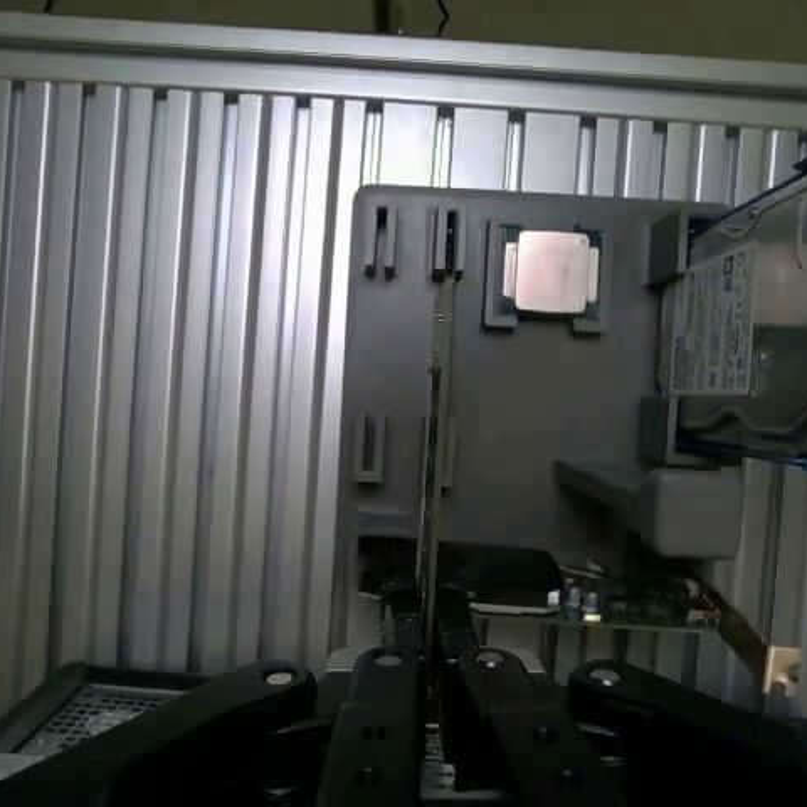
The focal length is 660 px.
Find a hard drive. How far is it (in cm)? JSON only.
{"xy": [787, 306], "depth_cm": 23.6}
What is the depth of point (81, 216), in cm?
36.9
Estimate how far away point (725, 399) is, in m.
0.276
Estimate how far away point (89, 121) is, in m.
0.368
